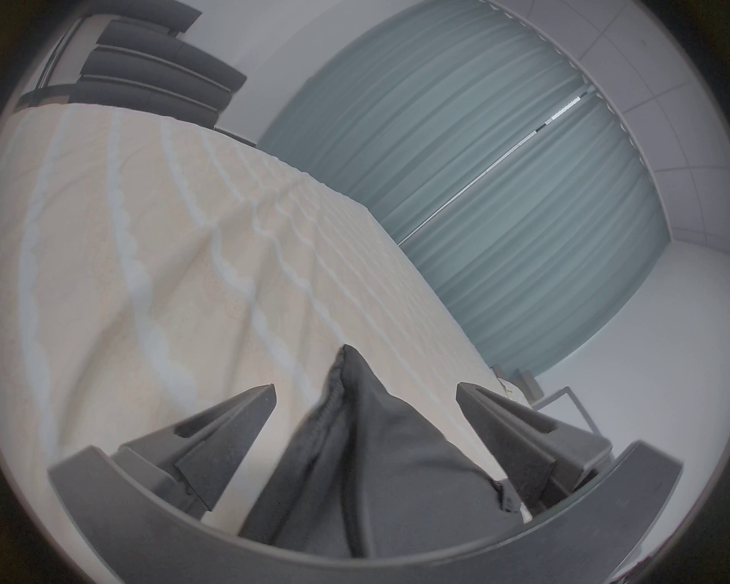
How far away does the surface at (523, 270) sit from the point where this was shot in inches? Use a full sentence.
The z-distance from the camera to the surface at (523, 270) is 46.5 inches.
Tell me which of the surface at (264, 455) and the surface at (399, 389) sits nearer to the lens. Use a full sentence.
Comparing the surface at (264, 455) with the surface at (399, 389), the nearer to the camera is the surface at (264, 455).
quick check: the surface at (253, 413) or the surface at (357, 262) closer to cam? Use a full sentence.
Of the surface at (253, 413) and the surface at (357, 262), nearest the camera position is the surface at (253, 413).
Estimate the camera's range to the surface at (441, 311). Measure in inches. Use a full sentence.
From the lens, the surface at (441, 311) is about 32.9 inches away.
